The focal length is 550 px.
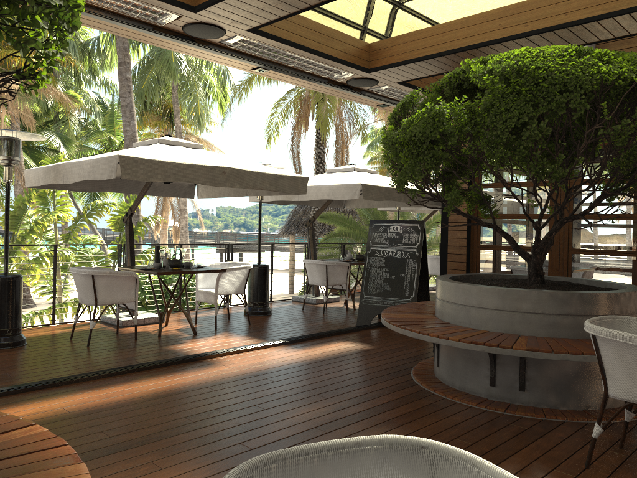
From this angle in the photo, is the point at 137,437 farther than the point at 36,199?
No

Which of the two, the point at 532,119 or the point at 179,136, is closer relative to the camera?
the point at 532,119

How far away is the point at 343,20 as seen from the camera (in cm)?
580

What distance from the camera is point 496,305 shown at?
13.4 feet

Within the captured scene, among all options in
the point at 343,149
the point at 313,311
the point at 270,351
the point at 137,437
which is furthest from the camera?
the point at 343,149

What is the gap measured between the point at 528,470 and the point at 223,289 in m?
4.52

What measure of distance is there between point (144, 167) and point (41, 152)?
29611 mm

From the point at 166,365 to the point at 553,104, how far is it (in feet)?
12.3

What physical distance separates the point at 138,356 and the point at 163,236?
986 inches

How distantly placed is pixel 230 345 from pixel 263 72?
2.99m

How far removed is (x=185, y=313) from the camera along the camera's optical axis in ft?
21.2

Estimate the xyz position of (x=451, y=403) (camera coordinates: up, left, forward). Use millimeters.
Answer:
(-1281, -972, 4036)

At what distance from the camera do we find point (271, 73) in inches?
243

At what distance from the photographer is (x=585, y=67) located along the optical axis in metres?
3.44

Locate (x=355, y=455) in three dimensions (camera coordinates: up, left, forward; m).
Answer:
(-0.50, -0.08, 1.23)

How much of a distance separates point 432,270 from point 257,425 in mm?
7721

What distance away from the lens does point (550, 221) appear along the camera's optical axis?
7393mm

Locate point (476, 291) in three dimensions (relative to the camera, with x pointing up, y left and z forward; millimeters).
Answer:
(-480, -1203, 4191)

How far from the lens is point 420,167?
391 cm

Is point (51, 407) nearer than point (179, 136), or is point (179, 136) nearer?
point (51, 407)

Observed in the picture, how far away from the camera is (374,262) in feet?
23.9

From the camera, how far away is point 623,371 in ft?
9.25

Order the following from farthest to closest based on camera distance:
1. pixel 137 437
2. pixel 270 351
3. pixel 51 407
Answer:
pixel 270 351 > pixel 51 407 > pixel 137 437
